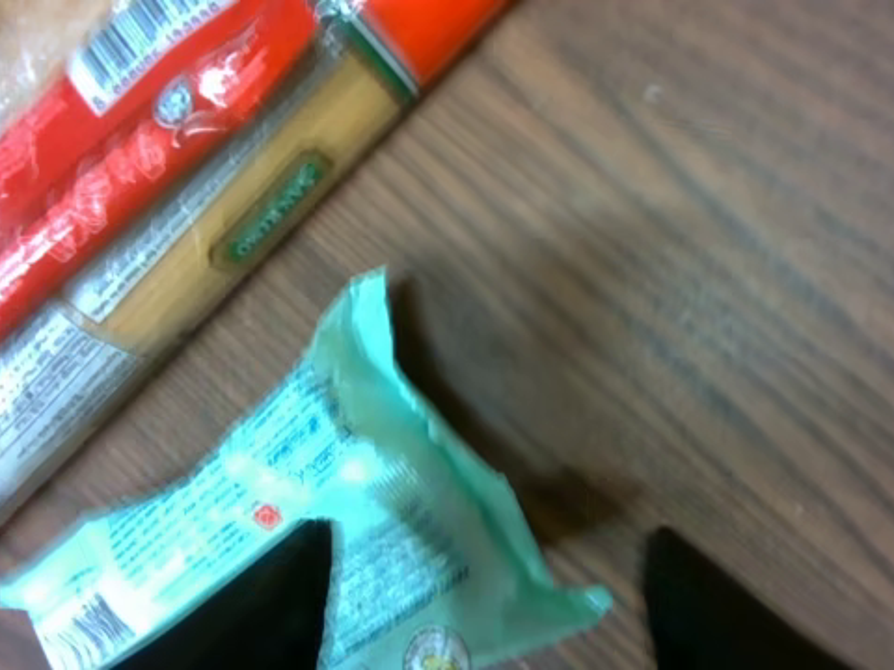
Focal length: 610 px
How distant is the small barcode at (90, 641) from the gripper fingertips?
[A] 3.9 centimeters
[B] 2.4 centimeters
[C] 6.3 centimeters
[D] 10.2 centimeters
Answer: D
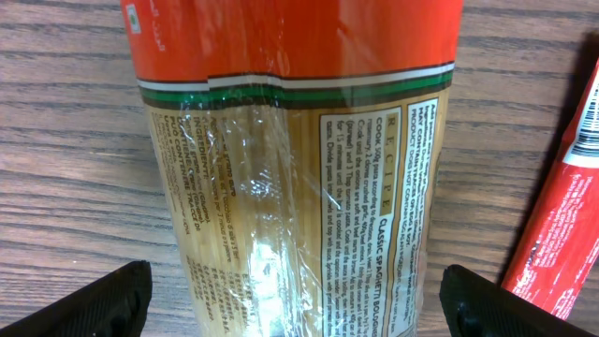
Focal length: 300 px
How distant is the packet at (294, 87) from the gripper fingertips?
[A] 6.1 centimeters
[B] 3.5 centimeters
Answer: A
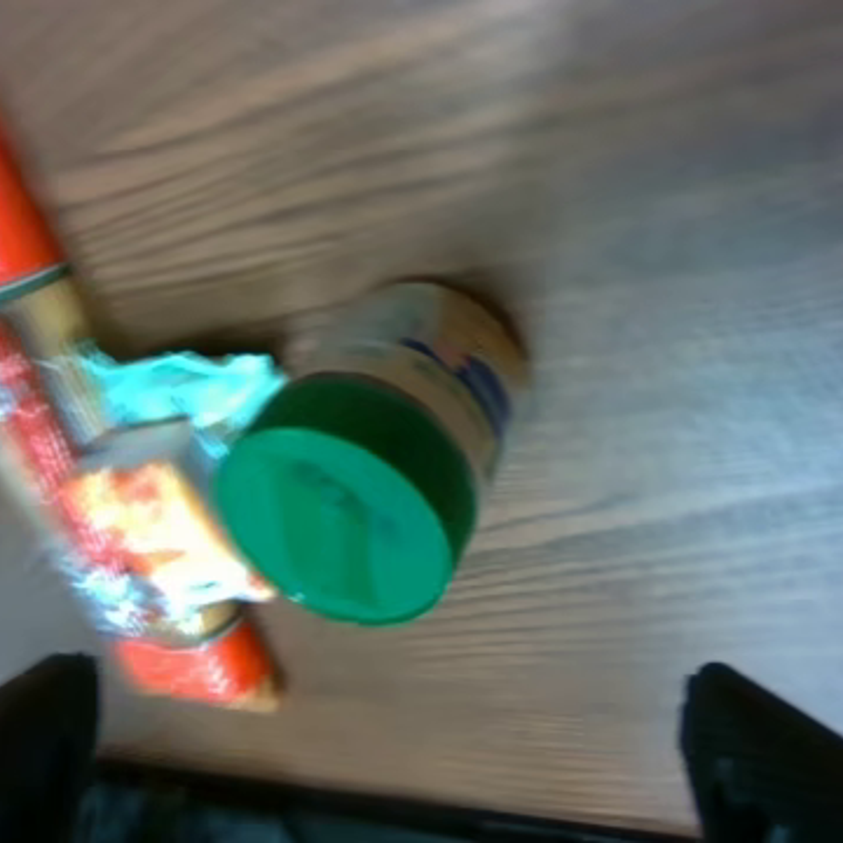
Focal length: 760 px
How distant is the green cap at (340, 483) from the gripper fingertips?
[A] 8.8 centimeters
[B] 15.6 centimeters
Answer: A
